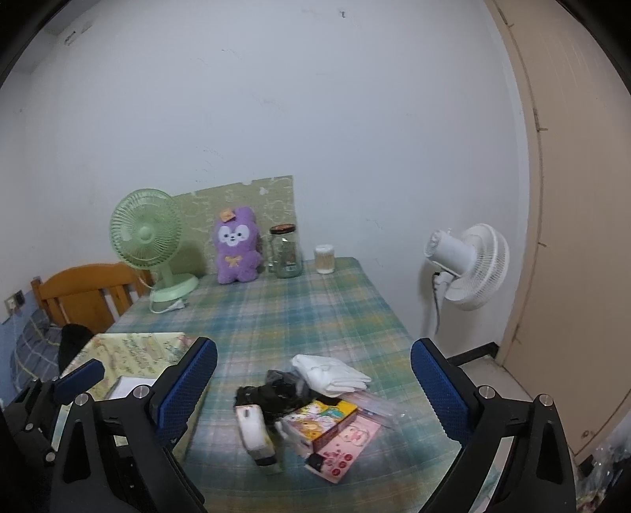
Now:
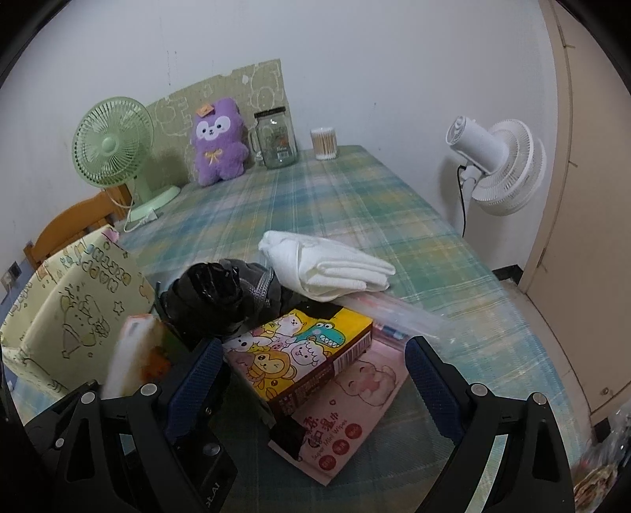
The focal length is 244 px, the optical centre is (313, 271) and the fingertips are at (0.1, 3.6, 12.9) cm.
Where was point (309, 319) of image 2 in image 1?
[325, 405]
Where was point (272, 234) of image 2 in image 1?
[302, 357]
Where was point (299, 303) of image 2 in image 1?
[318, 397]
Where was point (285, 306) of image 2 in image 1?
[311, 399]
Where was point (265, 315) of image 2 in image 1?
[301, 403]
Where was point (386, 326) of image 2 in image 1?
[364, 409]
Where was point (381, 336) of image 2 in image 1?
[361, 413]
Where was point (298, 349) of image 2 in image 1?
[322, 419]
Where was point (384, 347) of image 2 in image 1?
[363, 419]
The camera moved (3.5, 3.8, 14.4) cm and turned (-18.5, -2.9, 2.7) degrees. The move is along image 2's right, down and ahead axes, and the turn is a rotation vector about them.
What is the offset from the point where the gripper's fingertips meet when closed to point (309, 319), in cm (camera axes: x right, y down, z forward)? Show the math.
Match in image 1: (325, 405)
Lens distortion: too large to triangulate
Estimated depth ≈ 14.2 cm
Right of the camera = (x - centre x) × depth / focal length = (309 - 313) × 14.2 / 244 = -0.2 cm
Down from the camera = (y - centre y) × depth / focal length = (319 - 271) × 14.2 / 244 = 2.8 cm
Offset = (right, down, depth) - fingertips = (-0.2, 2.8, 14.2) - (0.1, 3.6, 12.9) = (-0.3, -0.8, 1.3) cm
Between the fingers? maybe
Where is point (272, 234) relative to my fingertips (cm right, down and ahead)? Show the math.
Match in image 1: (302, 357)
Lens distortion: small
Without the rotation = (302, 357) rotated by (18.5, 2.9, -2.7) degrees = (317, 275)
Parallax in x = 317 - 272 = 45 px
Pixels from centre = 317 - 313 = 4 px
Depth = (focal length × move right - pixels from centre × move ahead) / parallax = (244 × 3.5 - 4 × 14.4) / 45 = (854 - 57.6) / 45 = 796.4 / 45 = 17.7 cm
Right of the camera = (x - centre x) × depth / focal length = (272 - 313) × 17.7 / 244 = -3.0 cm
Down from the camera = (y - centre y) × depth / focal length = (234 - 271) × 17.7 / 244 = -2.7 cm
Offset = (right, down, depth) - fingertips = (-3.0, -2.7, 17.7) - (0.1, 3.6, 12.9) = (-3.1, -6.3, 4.8) cm
Between the fingers? no
